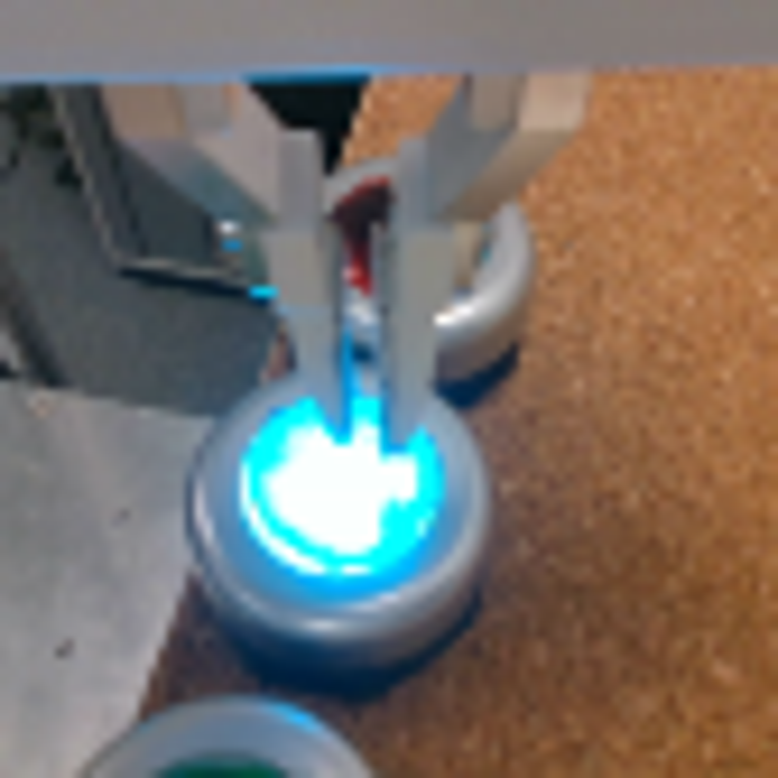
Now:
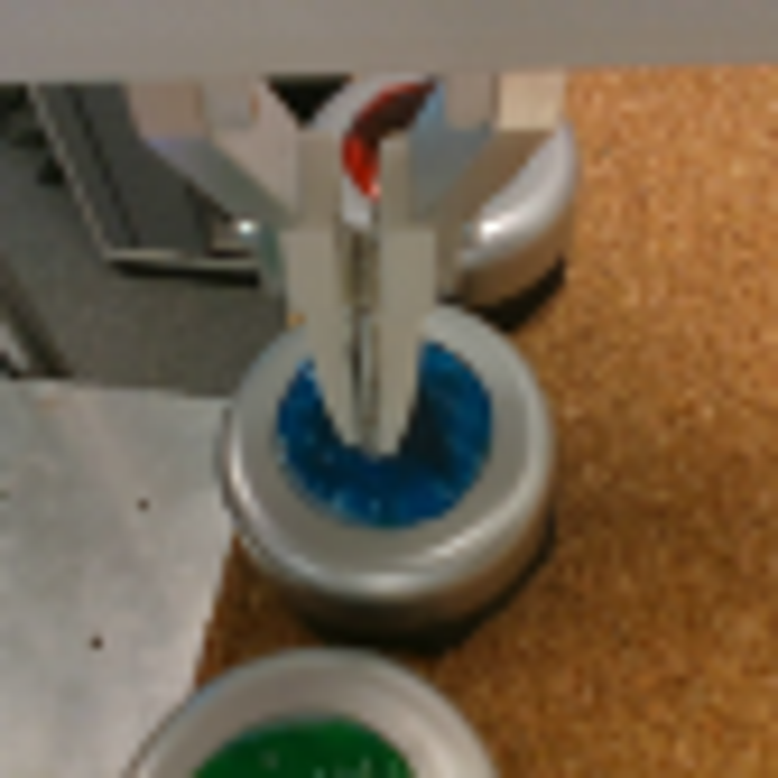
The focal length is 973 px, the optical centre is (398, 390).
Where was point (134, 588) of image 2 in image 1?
[107, 597]
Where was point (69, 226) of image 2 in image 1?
[80, 228]
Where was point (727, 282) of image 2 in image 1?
[663, 378]
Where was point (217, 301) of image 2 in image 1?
[219, 313]
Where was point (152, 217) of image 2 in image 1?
[162, 227]
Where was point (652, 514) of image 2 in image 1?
[572, 590]
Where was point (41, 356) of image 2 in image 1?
[39, 365]
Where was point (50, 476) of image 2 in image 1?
[36, 482]
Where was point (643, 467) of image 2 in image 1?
[568, 546]
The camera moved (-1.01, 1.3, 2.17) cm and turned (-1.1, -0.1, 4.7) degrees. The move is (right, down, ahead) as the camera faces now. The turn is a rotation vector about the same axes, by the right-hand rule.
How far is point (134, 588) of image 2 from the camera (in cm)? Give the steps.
Match in image 1: (107, 597)
Lens distortion: small
Corrected for the turn = (107, 597) rotated by (1.1, 0.1, -4.7) degrees = (127, 600)
Shift in y = 600 - 588 = 12 px
Pixels from centre = 600 - 390 = 210 px
Depth = (focal length * move down - pixels from centre * move ahead) / shift = (973 * 1.3 - 210 * 2.17) / 12 = (1264.9 - 455.7) / 12 = 809.2 / 12 = 67.4 cm
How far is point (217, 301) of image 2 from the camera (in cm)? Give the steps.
Match in image 1: (219, 313)
Lens distortion: small
Corrected for the turn = (219, 313) rotated by (1.1, 0.1, -4.7) degrees = (214, 309)
Shift in y = 309 - 301 = 8 px, too small to triangulate
Depth ~ 177.7 cm
